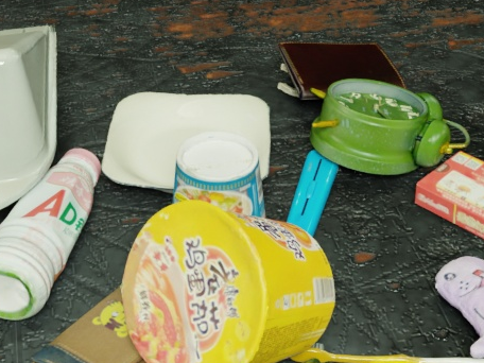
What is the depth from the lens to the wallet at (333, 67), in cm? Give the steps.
Edge pixels: (279, 82), (403, 82)
Actual span across the line of sight ≈ 13.5 cm
Apparent span = 403 − 279 = 124 px
Focal length ≈ 970 px
Depth = focal length × actual span / apparent span = 970 × 13.5 / 124 = 105.6 cm
